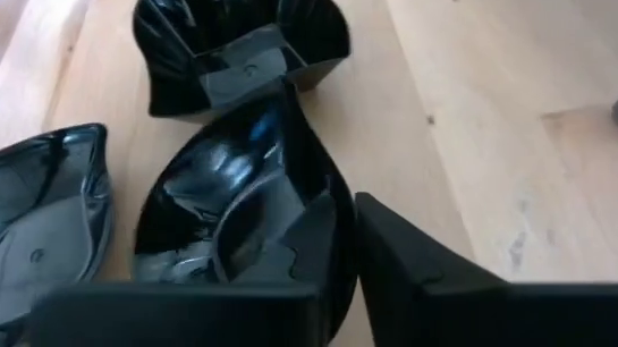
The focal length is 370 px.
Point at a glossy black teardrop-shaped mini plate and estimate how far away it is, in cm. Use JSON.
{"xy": [251, 175], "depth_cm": 12.7}
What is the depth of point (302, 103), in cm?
17.5
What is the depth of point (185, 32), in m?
0.184
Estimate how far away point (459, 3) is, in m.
0.196
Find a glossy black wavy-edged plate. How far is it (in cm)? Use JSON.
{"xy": [243, 27], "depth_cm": 19.4}
